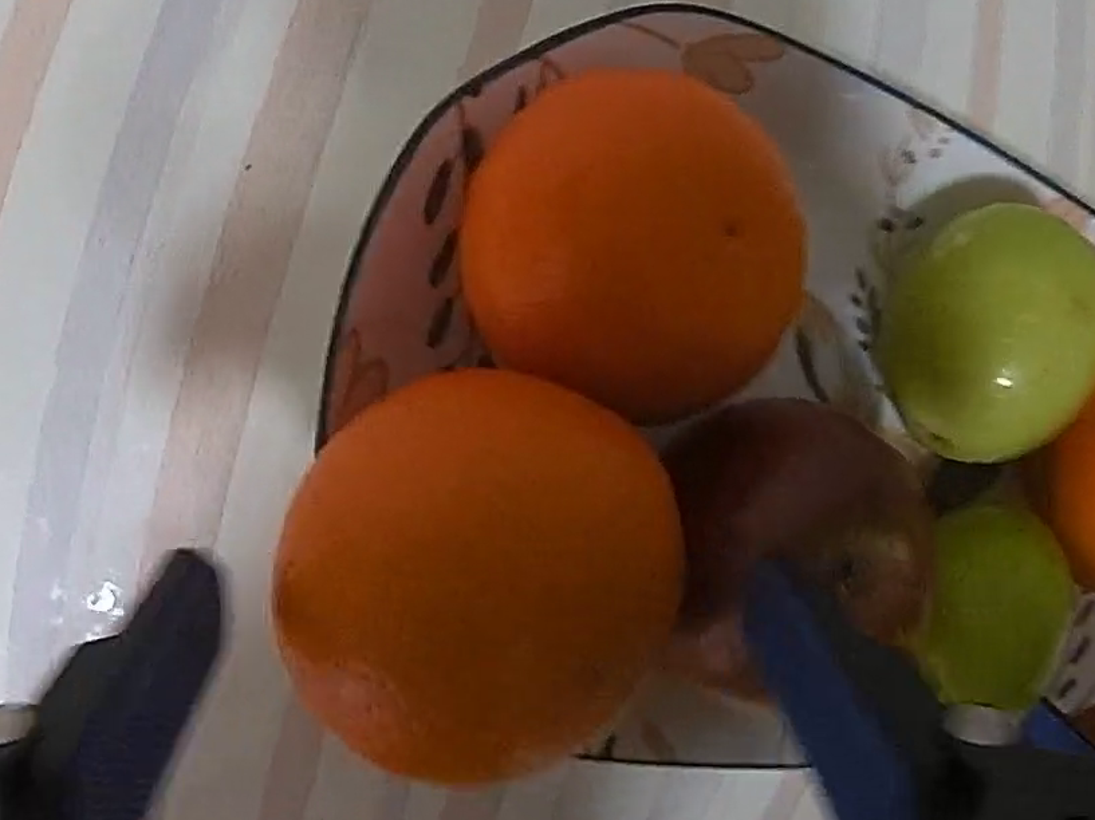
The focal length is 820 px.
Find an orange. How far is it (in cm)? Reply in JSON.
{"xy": [629, 219], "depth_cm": 12.0}
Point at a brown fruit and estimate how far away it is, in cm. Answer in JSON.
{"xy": [779, 479], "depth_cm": 13.1}
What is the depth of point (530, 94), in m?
0.148
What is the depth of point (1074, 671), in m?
0.198
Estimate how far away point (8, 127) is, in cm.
15.1
